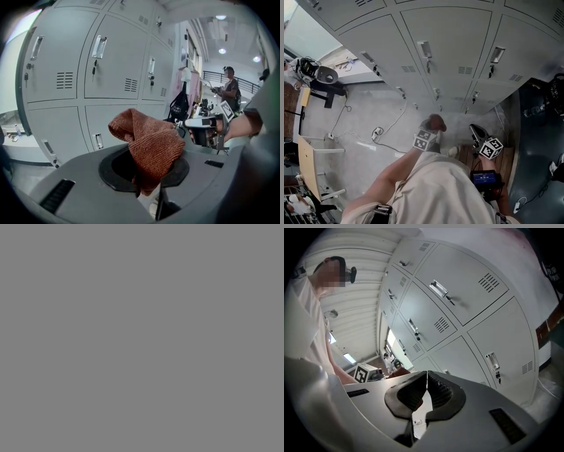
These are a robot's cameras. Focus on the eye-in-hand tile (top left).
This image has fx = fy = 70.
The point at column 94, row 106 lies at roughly 251 mm from the camera.
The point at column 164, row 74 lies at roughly 437 mm from the camera.
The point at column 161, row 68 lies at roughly 404 mm from the camera.
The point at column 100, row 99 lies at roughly 257 mm from the camera.
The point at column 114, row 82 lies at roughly 271 mm from the camera.
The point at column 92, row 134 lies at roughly 272 mm from the camera.
